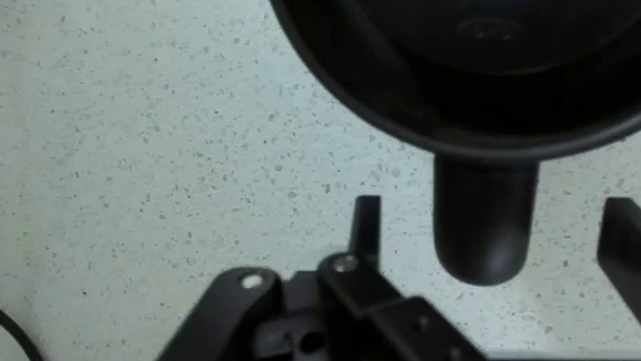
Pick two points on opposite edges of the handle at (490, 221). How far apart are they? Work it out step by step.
Real size: about 2.8 cm
Opposite edges: (433, 219), (530, 224)
Size in the image = sqrt((530 - 433)^2 + (224 - 219)^2) = 97 px
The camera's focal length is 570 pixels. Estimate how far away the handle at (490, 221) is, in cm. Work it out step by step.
Depth = focal length * real size / size in the image = 570 * 2.8 / 97 = 16.5 cm
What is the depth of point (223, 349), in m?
0.093
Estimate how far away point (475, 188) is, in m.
0.156
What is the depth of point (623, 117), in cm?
13.7
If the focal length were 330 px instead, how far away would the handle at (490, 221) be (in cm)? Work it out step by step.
Depth = focal length * real size / size in the image = 330 * 2.8 / 97 = 9.5 cm
